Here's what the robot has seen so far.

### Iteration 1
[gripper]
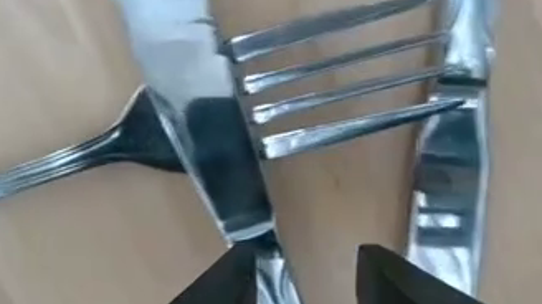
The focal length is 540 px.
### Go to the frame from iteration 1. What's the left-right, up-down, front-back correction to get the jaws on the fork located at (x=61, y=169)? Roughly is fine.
left 6 centimetres; up 1 centimetre; forward 2 centimetres


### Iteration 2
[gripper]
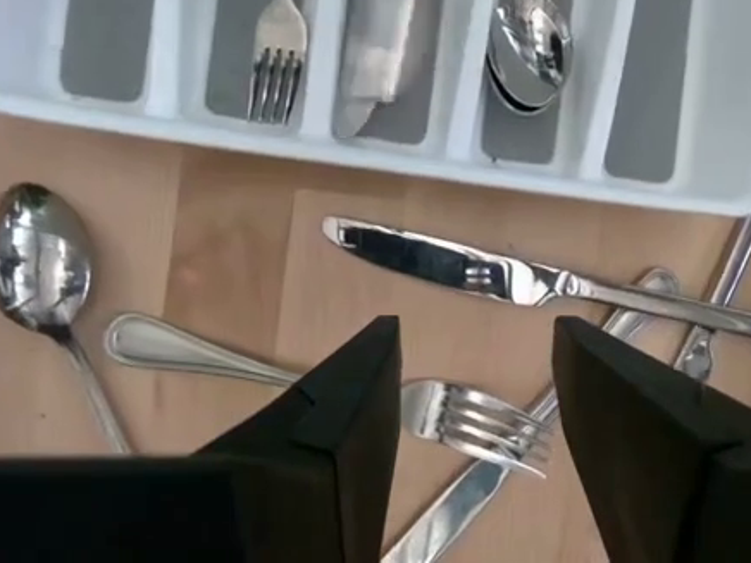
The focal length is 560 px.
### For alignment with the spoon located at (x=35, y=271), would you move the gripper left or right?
left


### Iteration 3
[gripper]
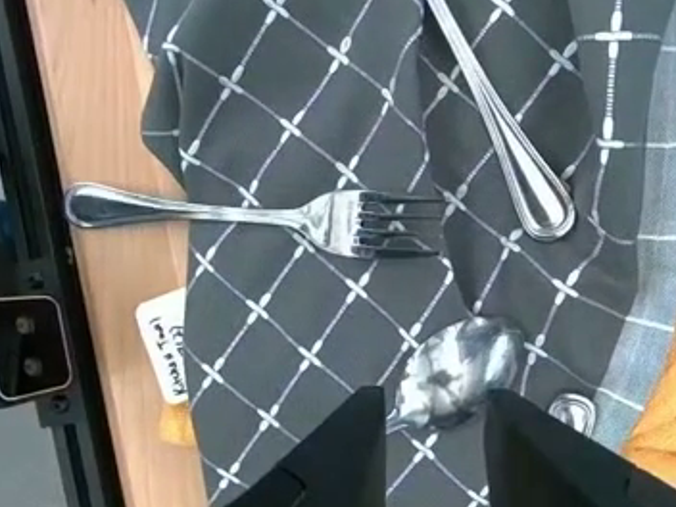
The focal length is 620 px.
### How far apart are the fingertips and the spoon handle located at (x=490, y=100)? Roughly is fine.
17 centimetres

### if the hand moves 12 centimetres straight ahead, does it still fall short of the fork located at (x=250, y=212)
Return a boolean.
true


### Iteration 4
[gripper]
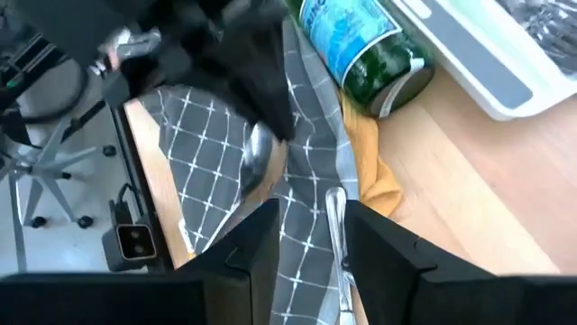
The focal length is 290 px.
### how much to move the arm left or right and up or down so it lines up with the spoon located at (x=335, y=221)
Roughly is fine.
right 3 centimetres; down 10 centimetres

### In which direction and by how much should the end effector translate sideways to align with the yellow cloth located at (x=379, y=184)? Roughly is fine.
right 7 centimetres

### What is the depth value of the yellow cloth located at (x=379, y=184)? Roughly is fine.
27 centimetres


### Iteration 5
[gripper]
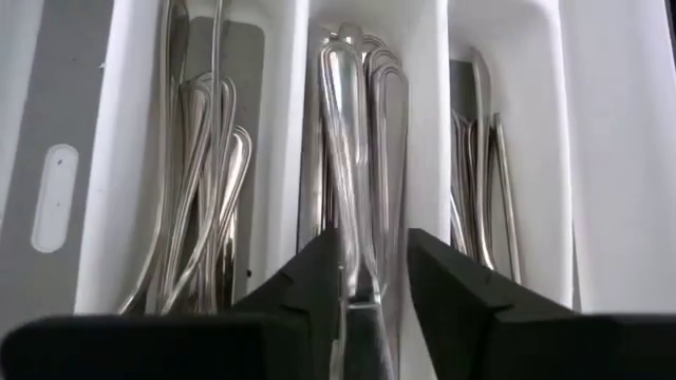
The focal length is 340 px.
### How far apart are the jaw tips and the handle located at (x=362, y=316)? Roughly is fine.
5 centimetres

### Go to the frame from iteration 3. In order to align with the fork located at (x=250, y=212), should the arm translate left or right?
left

